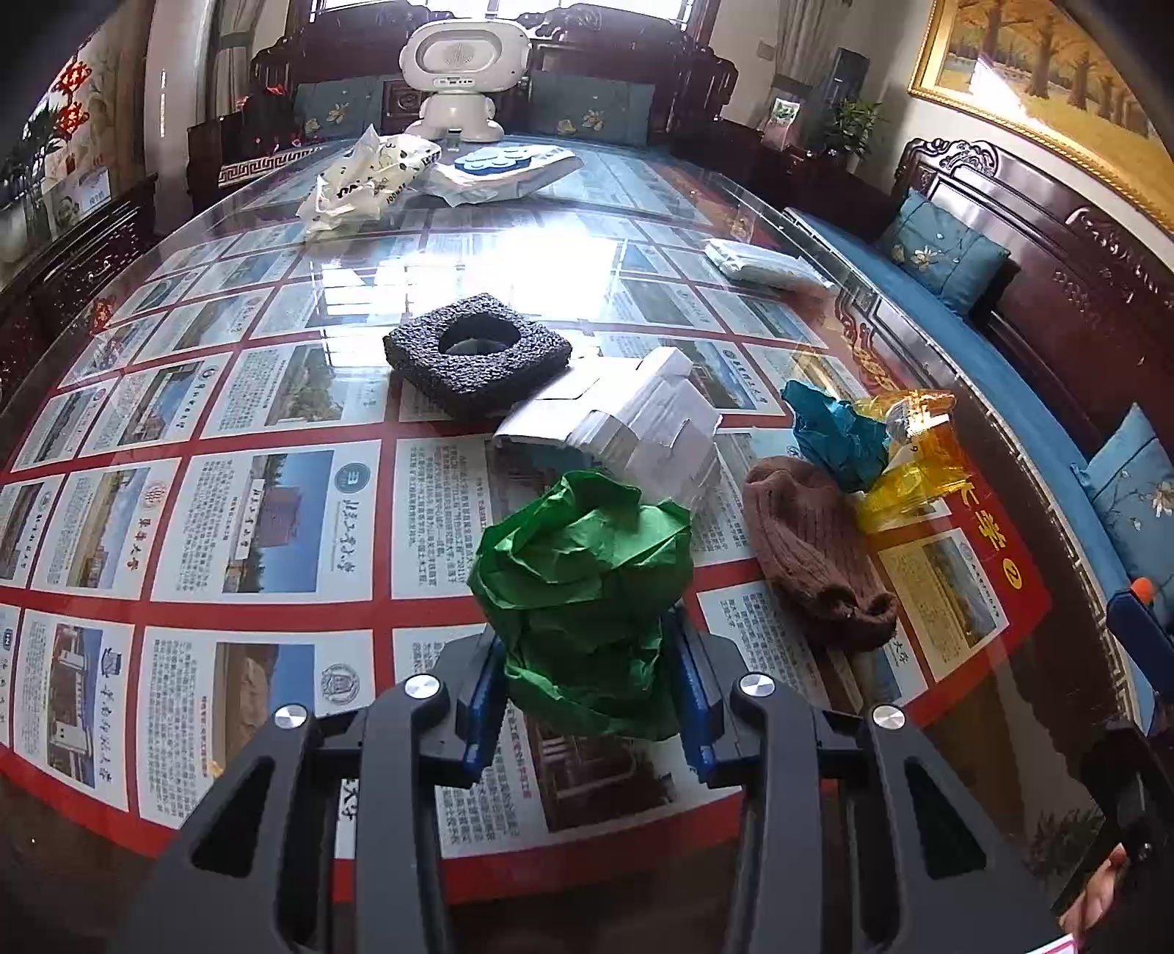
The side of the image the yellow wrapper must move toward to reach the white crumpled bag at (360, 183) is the left.
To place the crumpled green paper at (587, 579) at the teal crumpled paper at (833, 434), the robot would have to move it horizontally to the right in the image.
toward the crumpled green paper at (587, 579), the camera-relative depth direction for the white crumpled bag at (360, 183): closer
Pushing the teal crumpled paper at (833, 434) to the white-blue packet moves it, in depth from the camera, farther
